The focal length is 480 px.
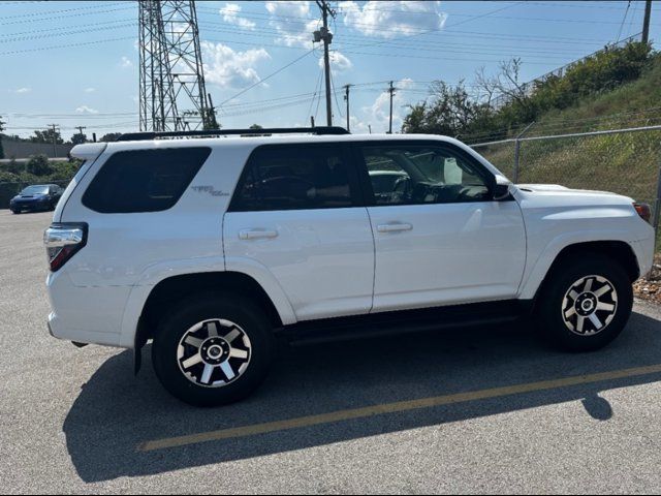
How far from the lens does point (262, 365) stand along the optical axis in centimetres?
350

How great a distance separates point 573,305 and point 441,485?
88.5 inches

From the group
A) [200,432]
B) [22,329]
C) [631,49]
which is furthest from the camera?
[631,49]

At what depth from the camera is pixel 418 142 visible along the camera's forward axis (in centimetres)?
395

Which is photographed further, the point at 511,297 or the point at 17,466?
the point at 511,297

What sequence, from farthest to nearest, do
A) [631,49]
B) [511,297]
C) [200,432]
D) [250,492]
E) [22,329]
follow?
[631,49]
[22,329]
[511,297]
[200,432]
[250,492]

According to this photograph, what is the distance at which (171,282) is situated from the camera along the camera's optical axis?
11.0 feet

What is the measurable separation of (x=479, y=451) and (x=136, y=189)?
2.77 meters

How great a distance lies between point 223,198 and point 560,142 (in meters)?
15.2

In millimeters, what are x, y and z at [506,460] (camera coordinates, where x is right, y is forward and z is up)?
(1001, 2748, -1207)

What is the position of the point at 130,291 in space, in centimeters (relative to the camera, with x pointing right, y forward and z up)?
(-134, 324, -29)

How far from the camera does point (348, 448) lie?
2.92 m

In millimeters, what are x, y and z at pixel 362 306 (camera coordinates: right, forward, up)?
(237, 3631, -438)

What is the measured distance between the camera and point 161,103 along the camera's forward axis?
44.5m

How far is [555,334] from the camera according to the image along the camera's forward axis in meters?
4.09

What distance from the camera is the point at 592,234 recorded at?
4.00 meters

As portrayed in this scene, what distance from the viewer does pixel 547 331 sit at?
4105 mm

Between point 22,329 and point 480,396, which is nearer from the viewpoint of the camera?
point 480,396

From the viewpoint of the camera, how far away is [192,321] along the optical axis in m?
3.33

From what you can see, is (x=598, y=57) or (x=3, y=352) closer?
(x=3, y=352)

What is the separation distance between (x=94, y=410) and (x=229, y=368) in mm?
1036

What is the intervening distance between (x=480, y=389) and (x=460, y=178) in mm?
1688

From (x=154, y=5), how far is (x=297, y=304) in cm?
4770
